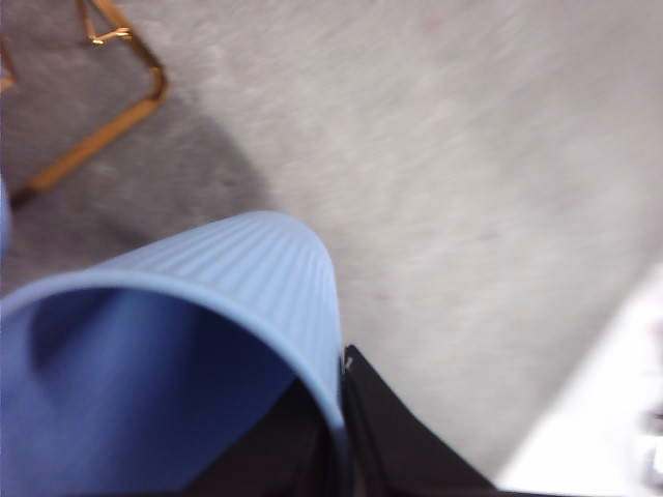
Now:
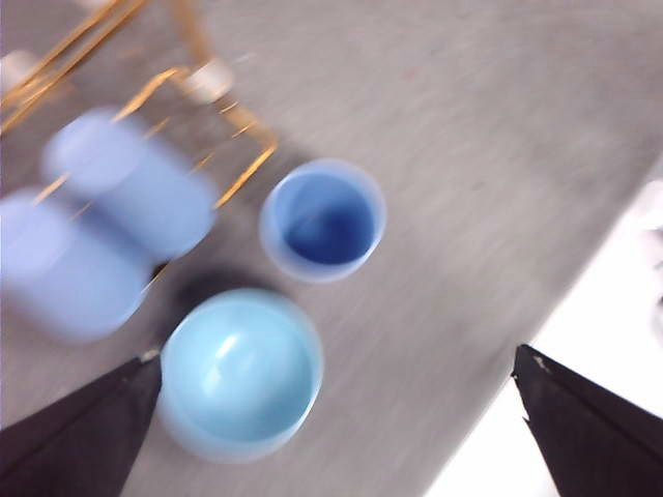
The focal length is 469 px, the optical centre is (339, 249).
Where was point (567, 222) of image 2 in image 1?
[577, 303]
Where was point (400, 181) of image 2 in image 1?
[383, 210]
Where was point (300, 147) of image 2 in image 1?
[225, 112]
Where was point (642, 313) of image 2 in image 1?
[625, 429]
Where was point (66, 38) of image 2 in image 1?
out of view
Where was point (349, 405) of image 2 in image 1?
out of view
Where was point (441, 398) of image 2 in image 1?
out of view
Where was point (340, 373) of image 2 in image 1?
out of view
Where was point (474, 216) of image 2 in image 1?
[474, 282]
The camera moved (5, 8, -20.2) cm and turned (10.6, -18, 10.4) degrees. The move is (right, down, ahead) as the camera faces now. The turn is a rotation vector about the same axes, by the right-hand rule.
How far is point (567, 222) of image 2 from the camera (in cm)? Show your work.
Match in image 1: (577, 303)
Lens distortion: small
With the camera's turn undone = (577, 303) rotated by (-10.6, 18, -10.4) degrees = (839, 347)
Parallax in x = 839 - 567 = 272 px
Pixels from centre = 839 - 339 = 500 px
Depth = (focal length * move right - pixels from centre * move ahead) / parallax = (469 * 5 - 500 * (-20.2)) / 272 = (2345 - (-10100)) / 272 = 12445 / 272 = 45.8 cm
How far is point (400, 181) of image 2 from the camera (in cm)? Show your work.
Match in image 1: (383, 210)
Lens distortion: small
With the camera's turn undone = (383, 210) rotated by (-10.6, 18, -10.4) degrees = (541, 275)
Parallax in x = 541 - 400 = 141 px
Pixels from centre = 541 - 339 = 202 px
Depth = (focal length * move right - pixels from centre * move ahead) / parallax = (469 * 5 - 202 * (-20.2)) / 141 = (2345 - (-4080.4)) / 141 = 6425.4 / 141 = 45.6 cm
